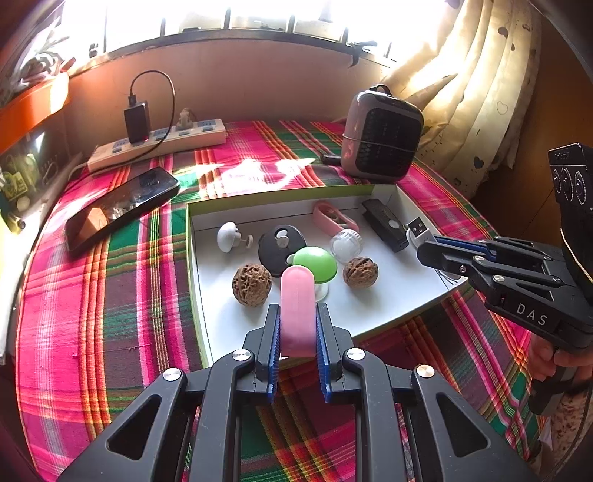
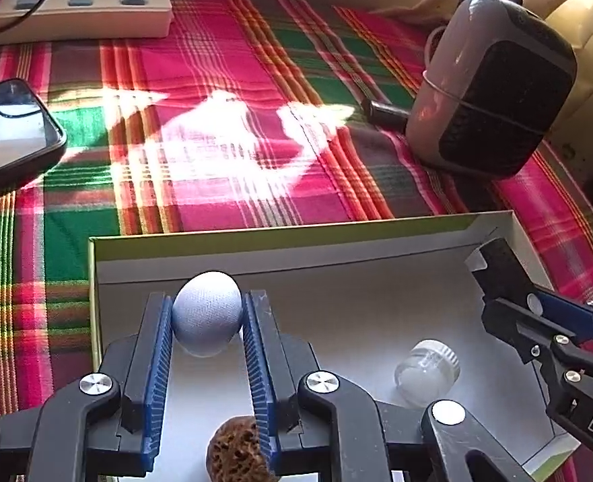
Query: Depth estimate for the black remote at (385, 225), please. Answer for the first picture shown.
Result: Roughly 22.4 centimetres.
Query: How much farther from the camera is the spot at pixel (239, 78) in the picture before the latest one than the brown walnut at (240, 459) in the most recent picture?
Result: 25.5 centimetres.
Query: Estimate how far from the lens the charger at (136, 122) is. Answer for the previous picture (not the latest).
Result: Roughly 25.8 centimetres.
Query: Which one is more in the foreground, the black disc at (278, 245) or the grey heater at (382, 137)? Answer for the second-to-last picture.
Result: The black disc.
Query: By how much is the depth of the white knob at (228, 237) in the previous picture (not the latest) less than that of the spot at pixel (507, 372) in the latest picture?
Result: 3.4 centimetres.
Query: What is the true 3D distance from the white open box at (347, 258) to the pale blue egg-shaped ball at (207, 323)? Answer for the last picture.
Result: Roughly 11.4 centimetres.
